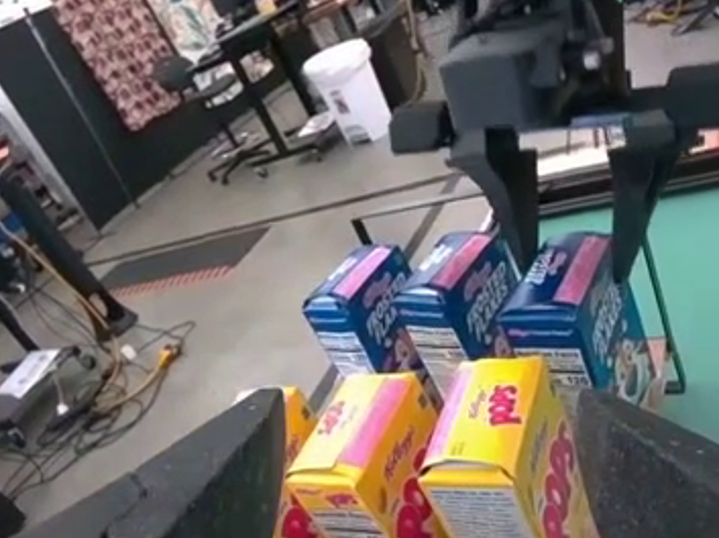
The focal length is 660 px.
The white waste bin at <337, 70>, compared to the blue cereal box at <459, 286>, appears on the left side in the image.
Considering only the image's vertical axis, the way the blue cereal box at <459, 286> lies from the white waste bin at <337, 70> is down.
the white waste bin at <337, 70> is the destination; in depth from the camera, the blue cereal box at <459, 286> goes farther
